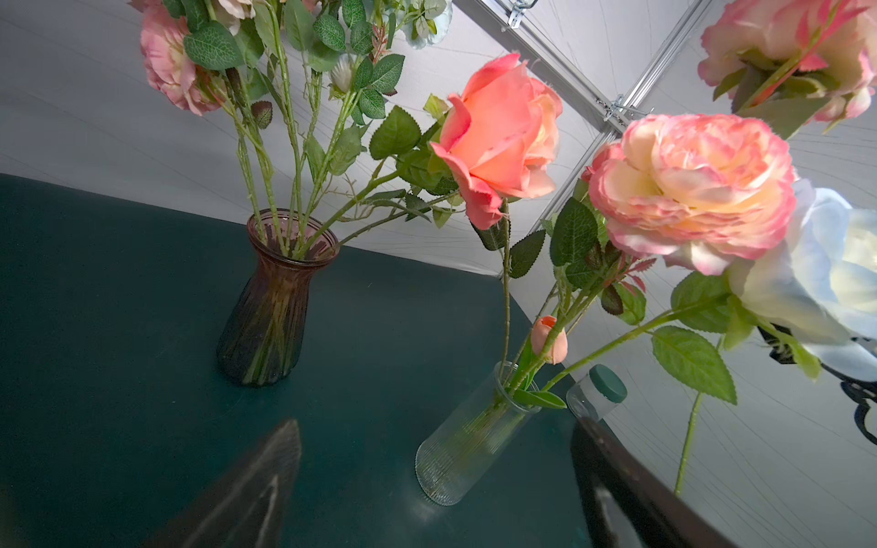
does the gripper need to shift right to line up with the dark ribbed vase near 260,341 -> nope
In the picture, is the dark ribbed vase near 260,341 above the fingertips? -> yep
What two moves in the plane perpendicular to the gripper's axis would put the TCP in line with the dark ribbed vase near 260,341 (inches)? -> left: 8.6, down: 6.5
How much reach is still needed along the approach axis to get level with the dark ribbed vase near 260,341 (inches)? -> 9.5
